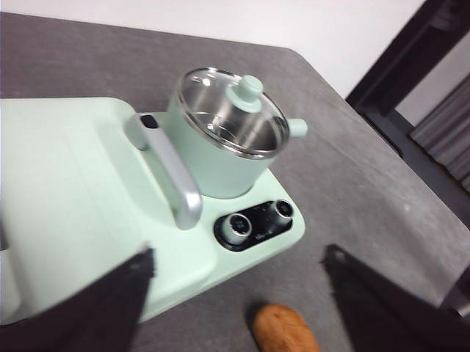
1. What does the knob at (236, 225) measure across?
It measures about 0.038 metres.
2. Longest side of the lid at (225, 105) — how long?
I'd guess 0.152 metres.
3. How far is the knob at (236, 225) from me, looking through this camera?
Looks like 0.393 metres.
